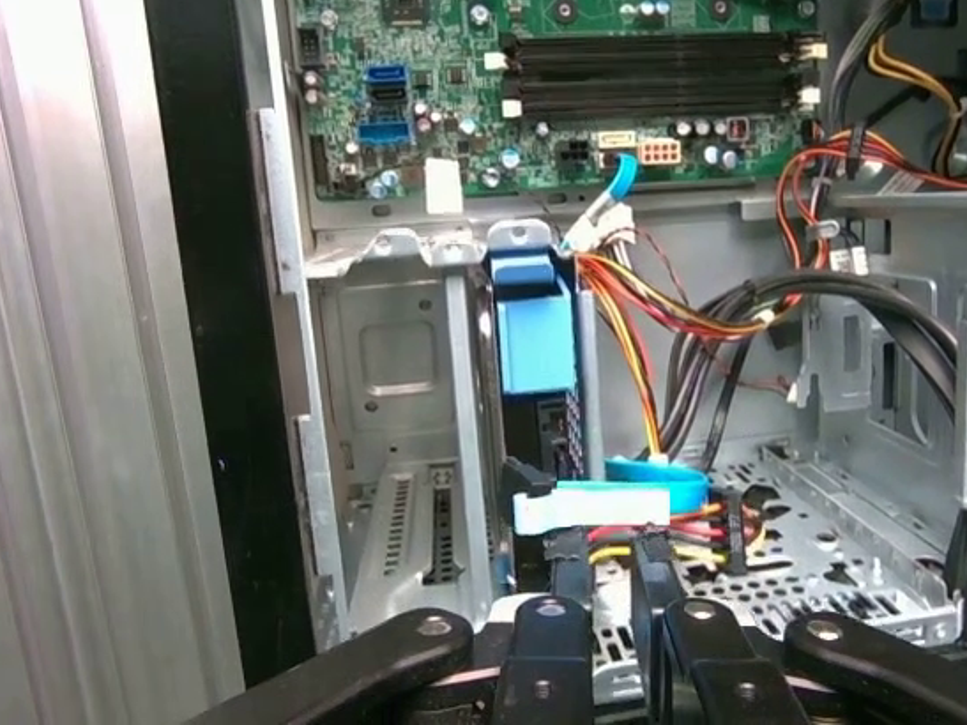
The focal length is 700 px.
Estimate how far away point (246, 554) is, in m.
0.178
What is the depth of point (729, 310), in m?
0.316
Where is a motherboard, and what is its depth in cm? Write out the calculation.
Location: (524, 30)
Edges: (296, 38), (815, 38)
Apparent size = 815 - 296 = 519 px
Physical size: about 24.1 cm
Distance = focal length * physical size / apparent size = 700 * 24.1 / 519 = 32.5 cm
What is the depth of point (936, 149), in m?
0.343
